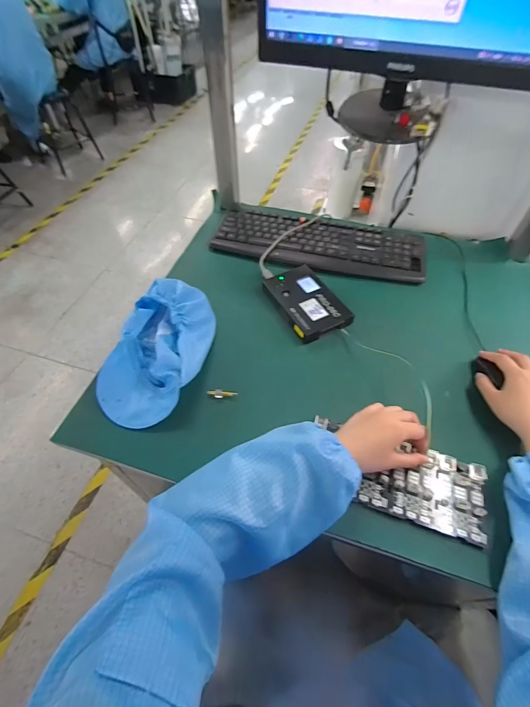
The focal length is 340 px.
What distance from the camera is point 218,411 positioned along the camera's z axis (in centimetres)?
50.7

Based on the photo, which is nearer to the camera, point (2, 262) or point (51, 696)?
point (51, 696)

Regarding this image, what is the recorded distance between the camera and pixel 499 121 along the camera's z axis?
683 millimetres

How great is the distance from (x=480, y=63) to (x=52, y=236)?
1.988m

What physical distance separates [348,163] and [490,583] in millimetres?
1732

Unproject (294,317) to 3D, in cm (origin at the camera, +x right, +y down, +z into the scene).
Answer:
(5.0, -6.2, 58.5)

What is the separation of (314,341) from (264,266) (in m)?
0.199

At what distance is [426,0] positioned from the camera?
0.431m

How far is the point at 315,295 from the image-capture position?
61.2 centimetres

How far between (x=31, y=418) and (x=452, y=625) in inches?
55.55

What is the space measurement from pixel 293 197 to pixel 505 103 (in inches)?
69.98

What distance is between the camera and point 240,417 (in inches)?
20.26

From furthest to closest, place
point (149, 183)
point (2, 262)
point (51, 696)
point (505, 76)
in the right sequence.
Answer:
point (149, 183)
point (2, 262)
point (505, 76)
point (51, 696)

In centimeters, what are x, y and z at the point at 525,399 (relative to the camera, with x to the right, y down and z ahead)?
(35.0, 6.2, 45.5)

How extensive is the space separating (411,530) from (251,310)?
0.406 metres

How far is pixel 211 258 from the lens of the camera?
695 mm

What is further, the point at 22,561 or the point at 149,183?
the point at 149,183

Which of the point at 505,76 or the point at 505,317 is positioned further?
the point at 505,317

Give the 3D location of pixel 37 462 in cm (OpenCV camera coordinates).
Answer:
(-82.9, 39.7, 123.5)

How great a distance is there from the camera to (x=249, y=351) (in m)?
0.558

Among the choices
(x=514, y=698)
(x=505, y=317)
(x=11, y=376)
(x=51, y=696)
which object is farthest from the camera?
(x=11, y=376)

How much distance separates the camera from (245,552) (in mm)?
371

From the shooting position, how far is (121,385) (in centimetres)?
51.0
